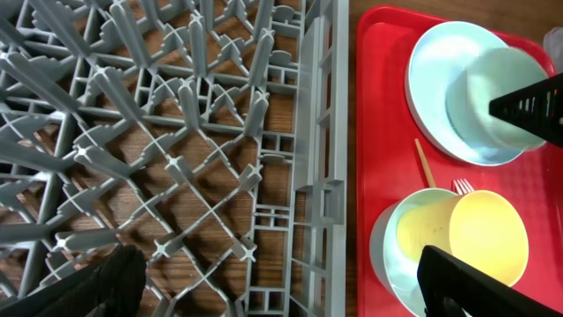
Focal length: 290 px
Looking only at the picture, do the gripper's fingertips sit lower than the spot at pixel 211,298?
No

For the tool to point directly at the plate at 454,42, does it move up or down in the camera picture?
Up

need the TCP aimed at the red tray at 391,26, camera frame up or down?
Up

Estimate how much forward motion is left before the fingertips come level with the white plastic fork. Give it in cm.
About 21.3 centimetres

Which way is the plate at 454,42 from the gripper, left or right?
Right

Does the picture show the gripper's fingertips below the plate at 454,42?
Yes

